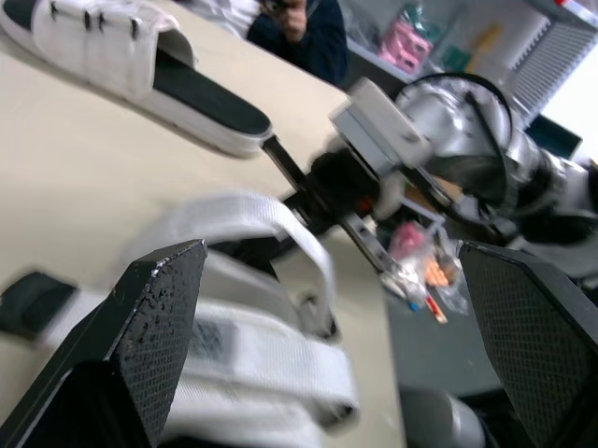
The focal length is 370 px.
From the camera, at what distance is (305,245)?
18.6 centimetres

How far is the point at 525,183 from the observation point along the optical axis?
1.022 ft

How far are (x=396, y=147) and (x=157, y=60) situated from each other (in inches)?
11.51

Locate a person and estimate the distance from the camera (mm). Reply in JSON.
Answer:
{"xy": [299, 27], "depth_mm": 977}

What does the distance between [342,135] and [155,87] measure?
0.701ft

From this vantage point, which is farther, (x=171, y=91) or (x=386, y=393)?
(x=171, y=91)

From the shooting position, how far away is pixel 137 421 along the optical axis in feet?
0.206

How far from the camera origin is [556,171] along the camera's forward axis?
0.313m

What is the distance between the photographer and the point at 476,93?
0.276m

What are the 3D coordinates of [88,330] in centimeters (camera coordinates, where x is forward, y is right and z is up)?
(6.0, -3.5, -1.8)

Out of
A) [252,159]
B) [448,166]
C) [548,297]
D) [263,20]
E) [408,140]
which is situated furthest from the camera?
[263,20]

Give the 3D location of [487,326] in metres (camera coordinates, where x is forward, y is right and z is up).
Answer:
(0.089, 0.045, -0.025)

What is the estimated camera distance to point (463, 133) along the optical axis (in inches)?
10.23

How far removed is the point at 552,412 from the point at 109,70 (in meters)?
0.381

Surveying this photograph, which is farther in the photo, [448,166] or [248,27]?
[248,27]

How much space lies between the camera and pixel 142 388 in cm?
6.4

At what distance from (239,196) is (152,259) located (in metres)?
0.101

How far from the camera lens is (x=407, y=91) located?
269mm
